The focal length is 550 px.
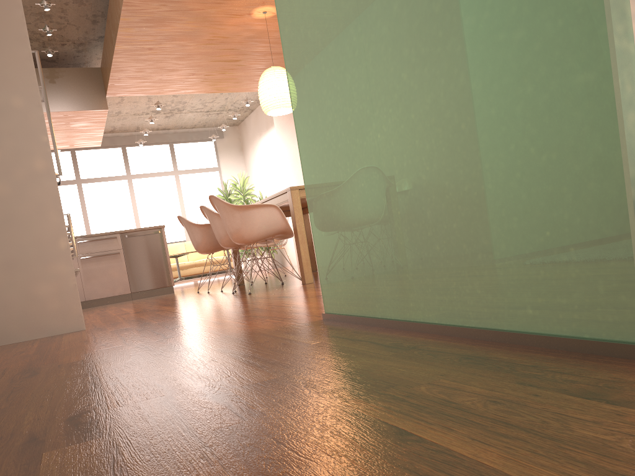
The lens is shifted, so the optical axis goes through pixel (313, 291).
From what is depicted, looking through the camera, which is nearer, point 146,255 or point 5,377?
point 5,377

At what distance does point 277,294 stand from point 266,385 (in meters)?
2.70

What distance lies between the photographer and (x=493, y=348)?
121 centimetres

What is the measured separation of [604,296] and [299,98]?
4.48 ft

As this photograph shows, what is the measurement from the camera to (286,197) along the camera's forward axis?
462 cm

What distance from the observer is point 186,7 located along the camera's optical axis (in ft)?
17.5

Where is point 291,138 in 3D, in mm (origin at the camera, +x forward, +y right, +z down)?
(8467, -335, -2362)

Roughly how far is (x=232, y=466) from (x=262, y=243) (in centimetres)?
494

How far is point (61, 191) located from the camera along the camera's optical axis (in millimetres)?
11303

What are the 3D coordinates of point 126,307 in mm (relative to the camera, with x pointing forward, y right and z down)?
(5432, -1853, 165)

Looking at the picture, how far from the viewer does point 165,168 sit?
1216 cm

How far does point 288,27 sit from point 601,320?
1.54m

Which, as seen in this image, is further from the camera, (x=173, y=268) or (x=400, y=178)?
(x=173, y=268)

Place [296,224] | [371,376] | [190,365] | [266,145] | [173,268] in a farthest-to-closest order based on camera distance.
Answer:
[266,145] → [173,268] → [296,224] → [190,365] → [371,376]

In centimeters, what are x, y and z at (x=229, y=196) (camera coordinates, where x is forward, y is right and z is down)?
(1221, -188, -212)

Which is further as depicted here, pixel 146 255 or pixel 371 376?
pixel 146 255

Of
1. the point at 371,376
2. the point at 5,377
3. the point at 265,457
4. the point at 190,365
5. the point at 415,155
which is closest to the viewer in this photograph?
the point at 265,457

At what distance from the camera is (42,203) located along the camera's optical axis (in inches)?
135

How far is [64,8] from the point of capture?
20.3 ft

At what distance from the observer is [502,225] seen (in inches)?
47.4

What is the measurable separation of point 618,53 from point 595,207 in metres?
3.77

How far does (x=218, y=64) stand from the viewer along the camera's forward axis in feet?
22.9

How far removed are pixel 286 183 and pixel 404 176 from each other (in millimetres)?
7633
